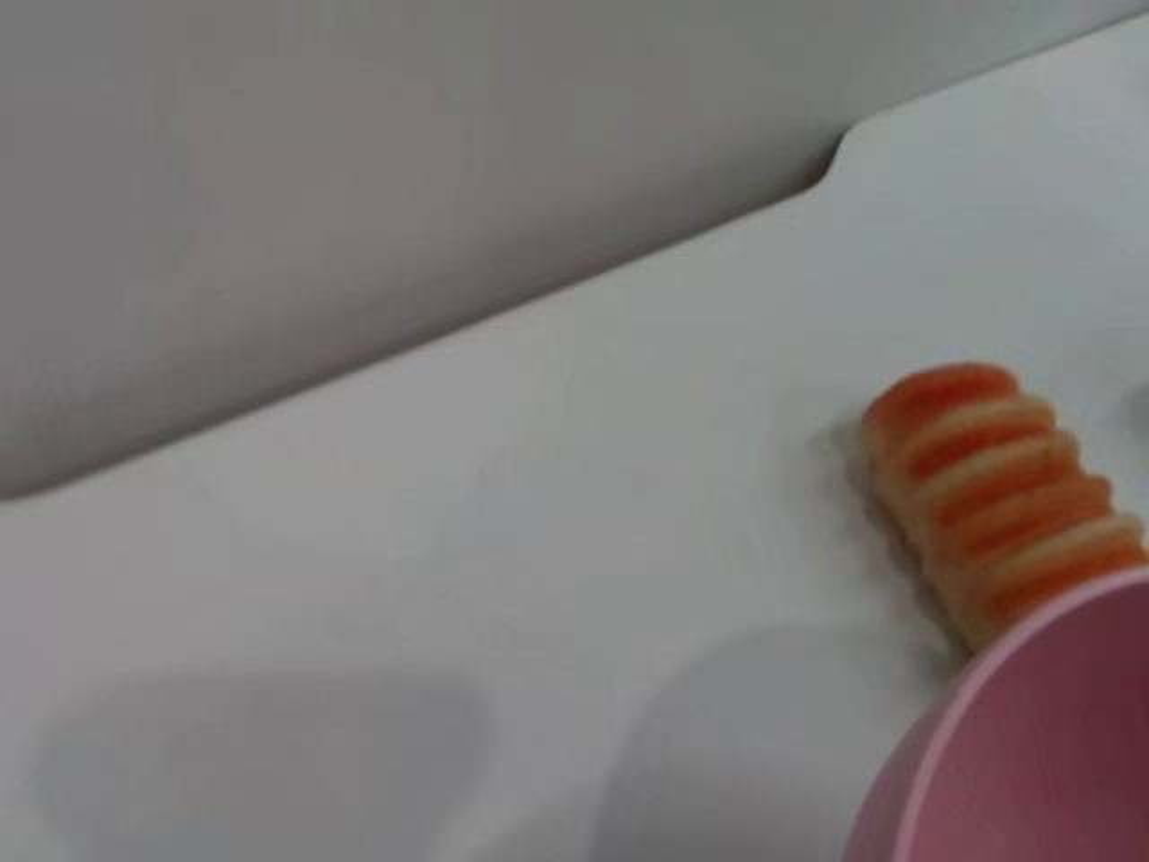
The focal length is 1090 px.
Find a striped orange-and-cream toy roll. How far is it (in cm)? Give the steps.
Location: (988, 492)
Endpoints: (906, 540), (1075, 442)
Span in the image = √((1075 - 906)² + (540 - 442)²) = 195 px
True span ≈ 5.6 cm
Depth = focal length · true span / span in the image = 1090 · 5.6 / 195 = 31.3 cm
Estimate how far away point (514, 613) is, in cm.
29.7
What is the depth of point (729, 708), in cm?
29.0
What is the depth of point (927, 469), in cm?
31.6
